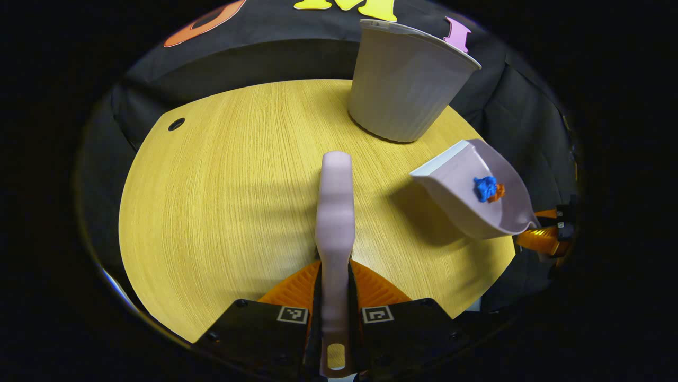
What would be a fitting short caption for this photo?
Robotic grippers tidying up at a wooden table
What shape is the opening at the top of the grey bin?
It is round.
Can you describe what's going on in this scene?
A gripper with orange fingers holds a pale pinkish handle-like object over a light wooden table. To the right, another gripper holds a dustpan with small blue and orange scraps in it, and a grey bin stands near the back of the table. The surroundings are dark, with colourful letter shapes along the top.
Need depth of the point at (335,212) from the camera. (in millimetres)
139 millimeters
